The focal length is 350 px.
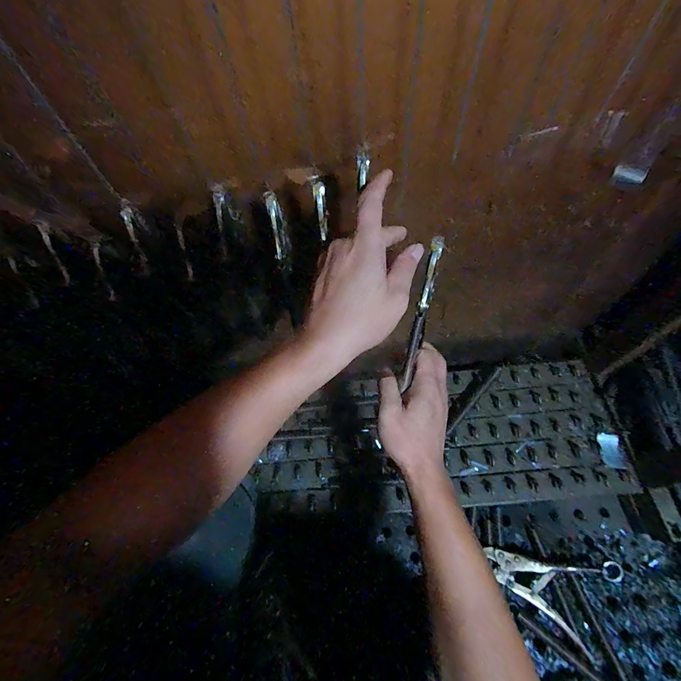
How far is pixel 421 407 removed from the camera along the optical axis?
370 millimetres

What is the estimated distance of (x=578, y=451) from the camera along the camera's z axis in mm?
714

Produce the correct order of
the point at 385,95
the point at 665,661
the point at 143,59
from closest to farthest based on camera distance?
the point at 143,59
the point at 385,95
the point at 665,661

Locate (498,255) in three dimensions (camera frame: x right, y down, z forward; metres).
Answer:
(0.328, -0.177, 0.727)

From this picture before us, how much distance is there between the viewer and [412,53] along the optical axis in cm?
42.1

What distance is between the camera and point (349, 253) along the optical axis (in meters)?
0.280

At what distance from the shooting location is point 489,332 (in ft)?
2.608

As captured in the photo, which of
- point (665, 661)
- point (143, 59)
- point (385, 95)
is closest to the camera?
point (143, 59)

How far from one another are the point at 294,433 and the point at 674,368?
77.5 centimetres

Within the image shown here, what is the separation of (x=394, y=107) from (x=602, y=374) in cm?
69.3

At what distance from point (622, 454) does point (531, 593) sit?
32.2cm

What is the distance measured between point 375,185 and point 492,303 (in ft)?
1.859

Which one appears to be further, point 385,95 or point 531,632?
point 531,632

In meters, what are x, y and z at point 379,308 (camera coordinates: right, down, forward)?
(0.031, -0.026, 0.281)

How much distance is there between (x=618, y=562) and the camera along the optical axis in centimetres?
69.0

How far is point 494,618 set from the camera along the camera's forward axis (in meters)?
0.312

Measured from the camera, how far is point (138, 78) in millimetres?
217

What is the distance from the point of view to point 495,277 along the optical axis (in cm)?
75.2

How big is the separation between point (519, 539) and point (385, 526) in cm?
29.4

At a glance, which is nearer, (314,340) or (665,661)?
(314,340)

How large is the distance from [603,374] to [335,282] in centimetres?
75.6

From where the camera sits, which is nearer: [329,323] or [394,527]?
[329,323]

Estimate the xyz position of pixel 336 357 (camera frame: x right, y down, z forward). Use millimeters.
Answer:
(-4, 14, 281)
